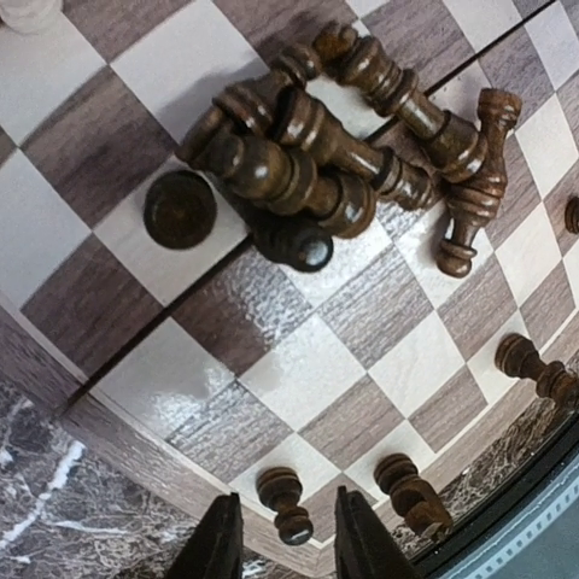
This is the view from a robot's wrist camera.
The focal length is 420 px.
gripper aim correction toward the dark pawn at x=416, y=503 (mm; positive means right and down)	45, 31
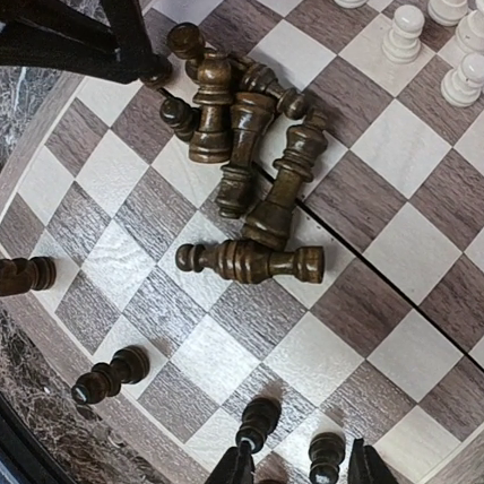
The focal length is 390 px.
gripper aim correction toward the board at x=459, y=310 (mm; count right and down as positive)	64, -8
